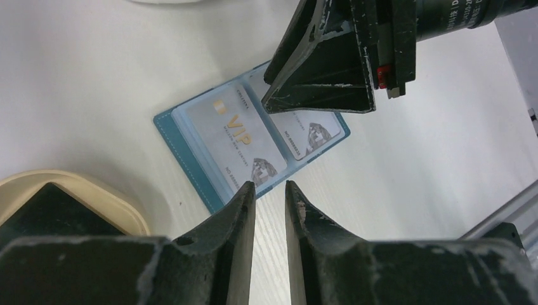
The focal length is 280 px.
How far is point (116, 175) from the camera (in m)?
0.213
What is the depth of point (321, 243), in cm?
7.1
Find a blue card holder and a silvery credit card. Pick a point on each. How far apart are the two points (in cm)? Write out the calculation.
Blue card holder: at (184, 135), depth ≈ 22.3 cm
Silvery credit card: at (228, 124), depth ≈ 23.4 cm
Gap in the image plane ≈ 3.6 cm
Depth gap = 23.4 − 22.3 = 1.1 cm
Straight-line distance = √(gap in the image plane² + depth gap²) = √(3.6² + 1.1²) = 3.8 cm
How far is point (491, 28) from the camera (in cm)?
37.7
